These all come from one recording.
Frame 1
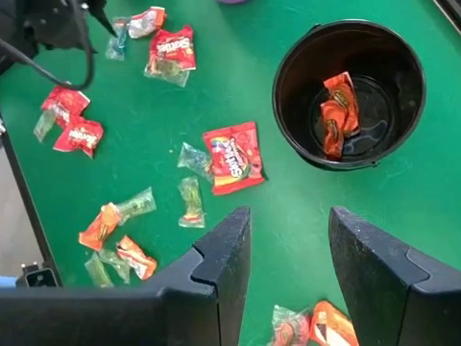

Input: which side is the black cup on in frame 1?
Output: right
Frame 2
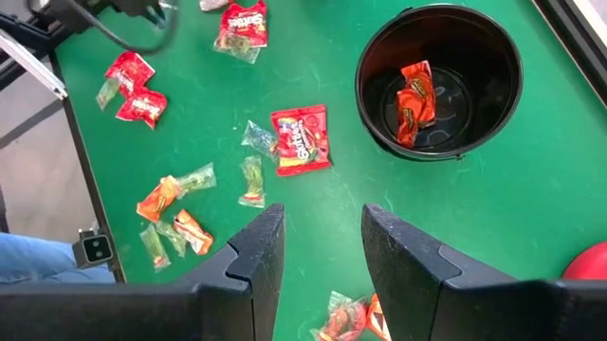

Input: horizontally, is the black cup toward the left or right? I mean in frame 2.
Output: right
